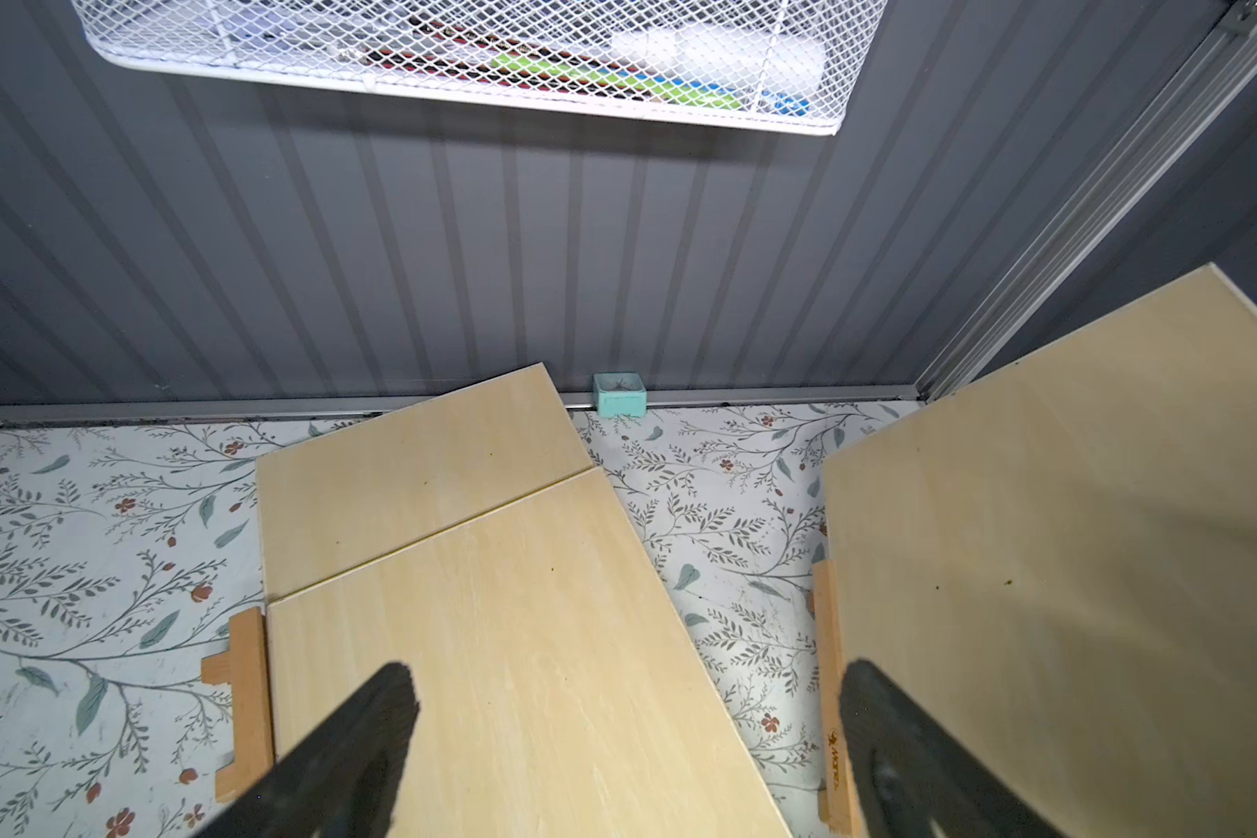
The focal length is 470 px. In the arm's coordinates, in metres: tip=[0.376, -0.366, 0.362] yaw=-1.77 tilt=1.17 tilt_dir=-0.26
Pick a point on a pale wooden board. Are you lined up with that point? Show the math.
Pale wooden board: pixel (1097, 478)
Going straight down, the gripper lands at: (564, 794)
Offset right in the picture ≈ 0.257 m
Offset up in the picture ≈ 0.112 m
Picture right, in the arm's axes = (cos(yaw), sin(yaw)) = (cos(-1.77), sin(-1.77)) = (-0.198, -0.980)
Picture up, in the arm's axes = (-sin(yaw), cos(yaw)) = (0.980, -0.198)
Move = offset right × picture right + offset up × picture up = 0.257 × (-0.198, -0.980) + 0.112 × (0.980, -0.198) = (0.059, -0.274) m
New position = tip + move = (0.376, -0.366) + (0.059, -0.274) = (0.435, -0.640) m
Length of the move = √(0.059² + (-0.274)²) = 0.280 m
Lined up (within 0.02 m)? 0.280 ≥ 0.02, so no
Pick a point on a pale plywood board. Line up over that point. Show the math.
Pale plywood board: pixel (362, 490)
Going straight down, the gripper lands at: (564, 794)
Offset right in the picture ≈ -0.206 m
Offset up in the picture ≈ 0.211 m
Picture right, in the arm's axes = (cos(yaw), sin(yaw)) = (cos(-1.77), sin(-1.77)) = (-0.198, -0.980)
Picture up, in the arm's axes = (-sin(yaw), cos(yaw)) = (0.980, -0.198)
Move = offset right × picture right + offset up × picture up = -0.206 × (-0.198, -0.980) + 0.211 × (0.980, -0.198) = (0.248, 0.160) m
New position = tip + move = (0.376, -0.366) + (0.248, 0.160) = (0.624, -0.206) m
Length of the move = √(0.248² + 0.160²) = 0.295 m
Lined up before moving (within 0.02 m)? 0.295 ≥ 0.02, so no
